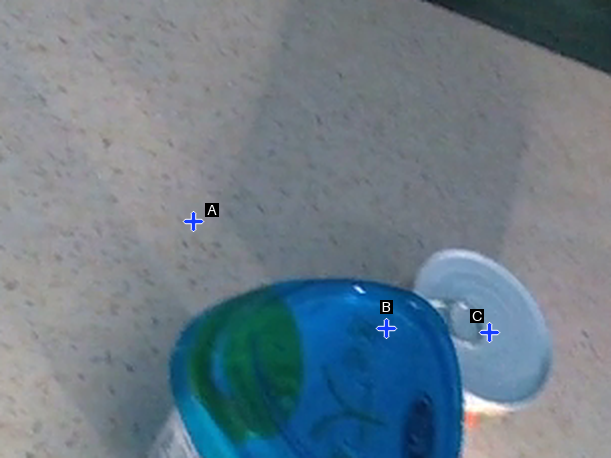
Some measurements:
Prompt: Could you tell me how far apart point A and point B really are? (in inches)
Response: The distance of point A from point B is about 5.9 in.

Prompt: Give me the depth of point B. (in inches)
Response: The z-distance from the camera to point B is 10.2 in.

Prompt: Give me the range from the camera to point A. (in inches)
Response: Along the camera's viewing axis, point A is 14.9 in out.

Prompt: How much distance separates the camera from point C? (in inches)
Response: The distance between the lens and point C is 13.6 in.

